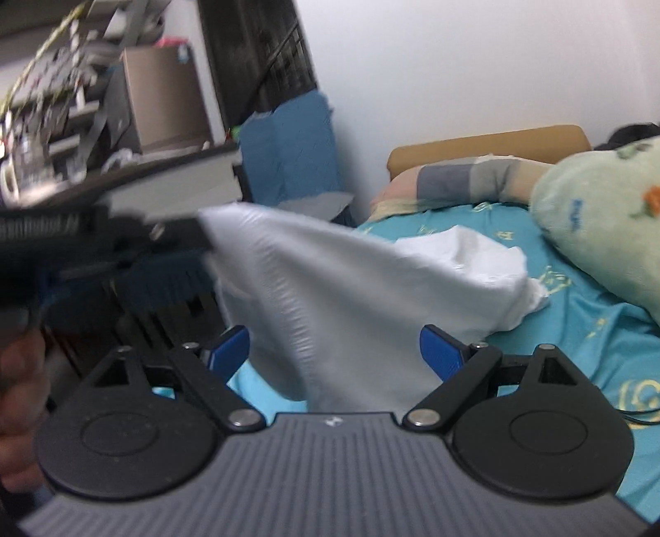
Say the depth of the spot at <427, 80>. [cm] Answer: About 110.2cm.
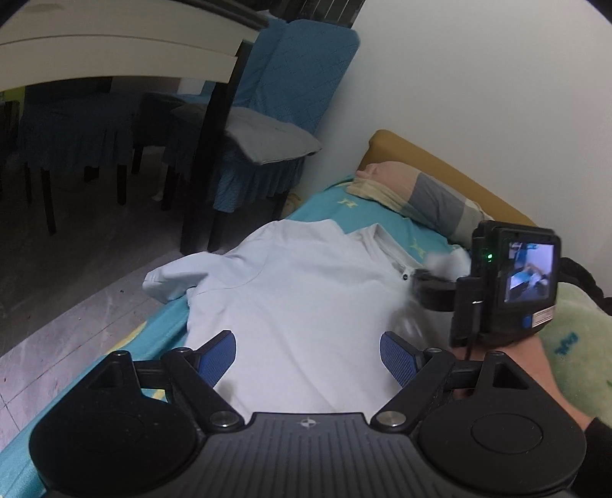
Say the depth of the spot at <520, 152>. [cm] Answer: About 86.6cm.
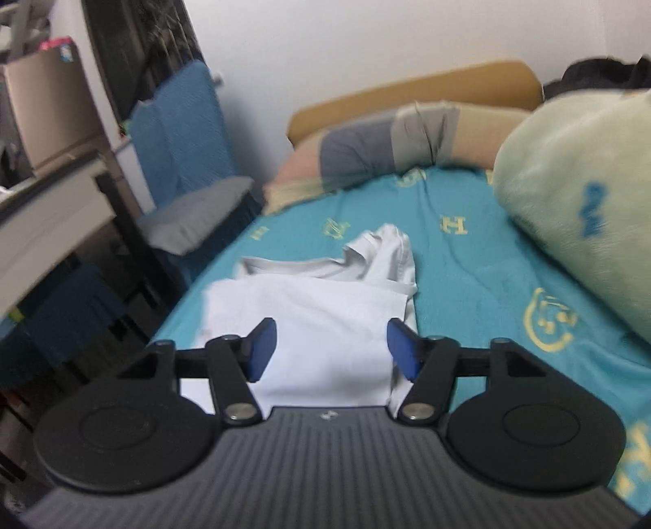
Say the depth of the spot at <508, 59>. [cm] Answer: About 70.6cm.
